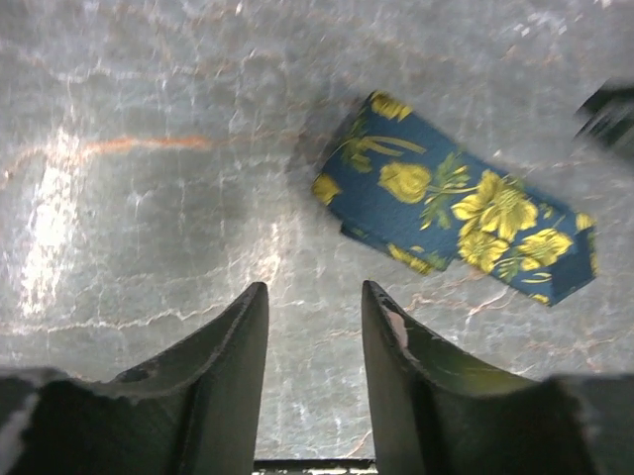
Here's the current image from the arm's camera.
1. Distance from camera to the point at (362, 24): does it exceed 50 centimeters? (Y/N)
N
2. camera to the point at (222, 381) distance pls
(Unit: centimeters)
It's roughly 7.8 centimeters from the lens.
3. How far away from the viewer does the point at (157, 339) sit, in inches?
I'd estimate 8.4 inches.
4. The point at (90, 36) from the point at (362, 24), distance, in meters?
Around 0.129 meters, point to point.
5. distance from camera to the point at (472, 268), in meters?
0.278 meters from the camera.
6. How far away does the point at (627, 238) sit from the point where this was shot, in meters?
The depth is 0.332 meters.
